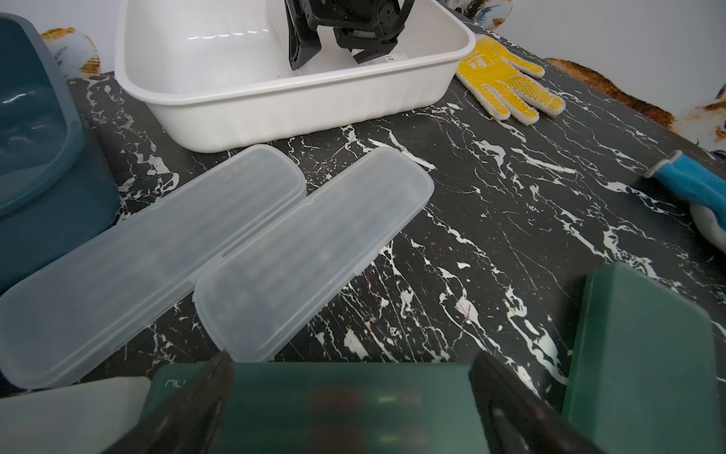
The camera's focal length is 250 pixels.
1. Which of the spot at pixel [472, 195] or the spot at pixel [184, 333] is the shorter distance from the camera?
the spot at pixel [184, 333]
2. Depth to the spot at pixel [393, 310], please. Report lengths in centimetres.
19.5 cm
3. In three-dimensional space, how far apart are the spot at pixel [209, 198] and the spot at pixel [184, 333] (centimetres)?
9.8 cm
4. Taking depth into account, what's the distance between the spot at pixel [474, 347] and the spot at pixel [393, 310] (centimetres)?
6.3 cm
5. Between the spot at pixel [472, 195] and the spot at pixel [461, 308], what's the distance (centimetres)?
11.4 cm
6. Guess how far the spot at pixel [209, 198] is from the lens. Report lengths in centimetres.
21.4 cm
